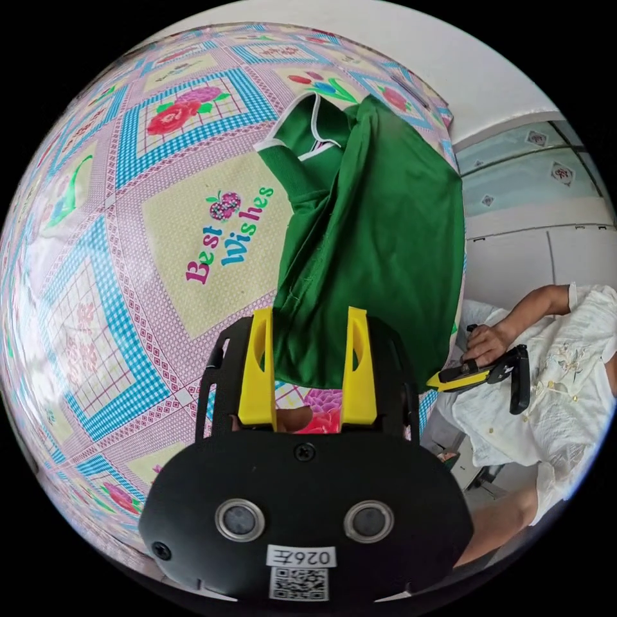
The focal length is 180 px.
**Question:** Looking at this photo, what's the depth of the surface at (226, 287) (m)?
**Answer:** Around 0.229 m

**Question:** Looking at this photo, what's the depth of the surface at (292, 337) (m)?
**Answer:** Around 0.244 m

**Question:** Looking at this photo, what's the depth of the surface at (314, 354) (m)?
**Answer:** Around 0.255 m

**Question:** Looking at this photo, what's the depth of the surface at (285, 213) (m)?
**Answer:** Around 0.243 m

